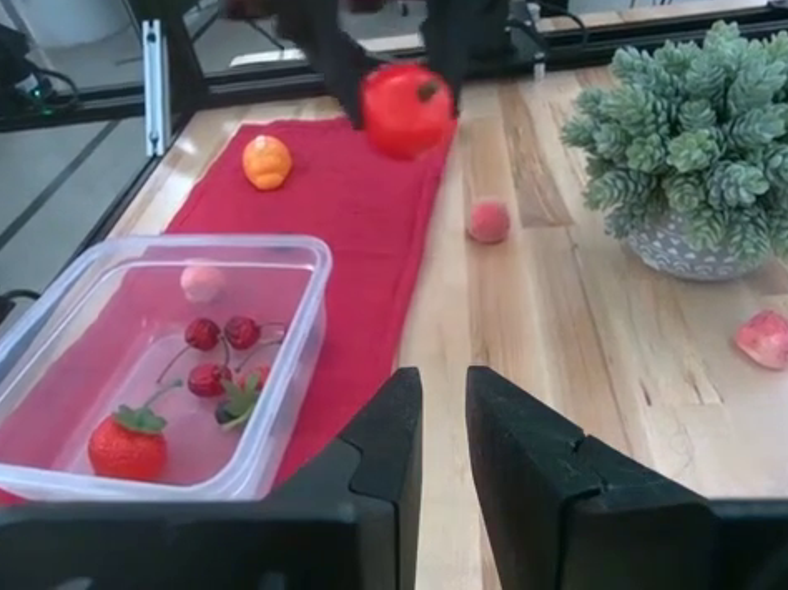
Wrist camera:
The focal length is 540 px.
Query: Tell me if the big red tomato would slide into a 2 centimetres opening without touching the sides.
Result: No.
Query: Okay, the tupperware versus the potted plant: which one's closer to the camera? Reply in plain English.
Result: Closer: the potted plant
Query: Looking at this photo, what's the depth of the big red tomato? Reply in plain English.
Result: Approximately 30.0 centimetres.
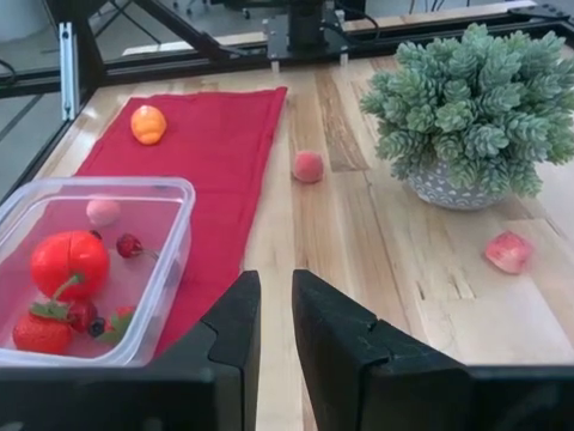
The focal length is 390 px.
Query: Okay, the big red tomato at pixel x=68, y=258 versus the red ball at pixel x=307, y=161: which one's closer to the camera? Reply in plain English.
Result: Closer: the big red tomato
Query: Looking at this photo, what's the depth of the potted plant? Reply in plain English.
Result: Approximately 26.4 centimetres.
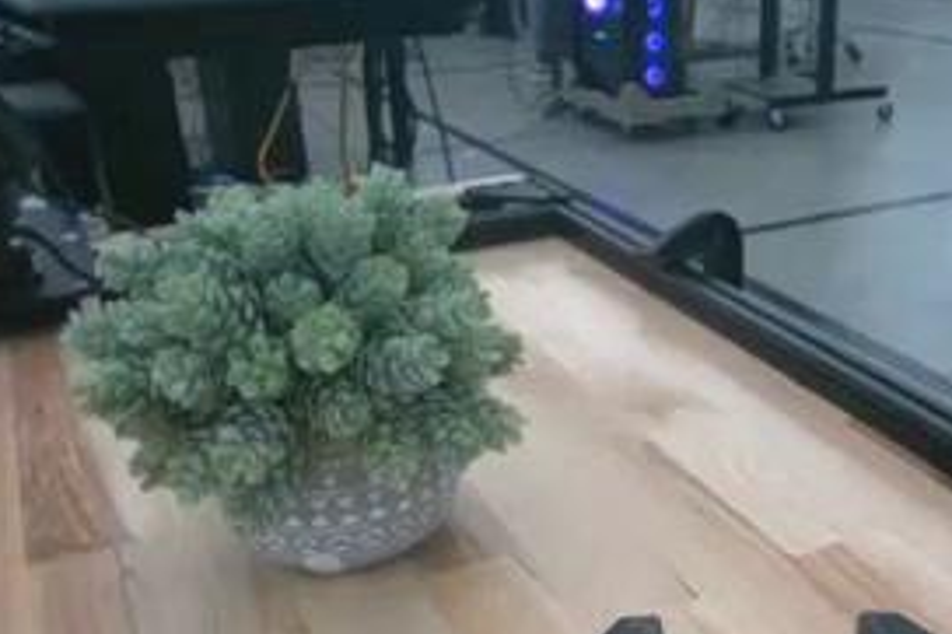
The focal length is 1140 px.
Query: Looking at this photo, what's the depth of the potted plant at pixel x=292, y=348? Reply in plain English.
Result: Approximately 35.4 centimetres.
